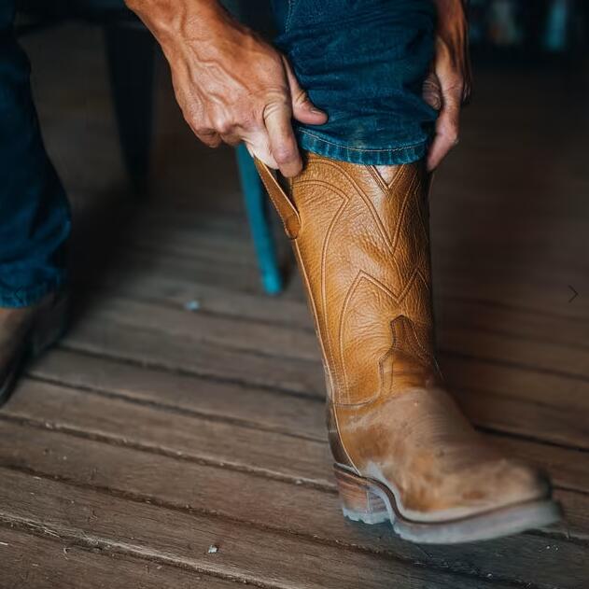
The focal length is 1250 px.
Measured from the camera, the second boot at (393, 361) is 110.3cm away.
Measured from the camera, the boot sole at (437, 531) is 100.3cm away.
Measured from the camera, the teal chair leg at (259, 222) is 155.7cm away.
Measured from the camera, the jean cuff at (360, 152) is 109.6cm away.
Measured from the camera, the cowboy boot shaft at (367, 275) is 111.5cm away.
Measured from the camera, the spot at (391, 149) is 110.0cm away.
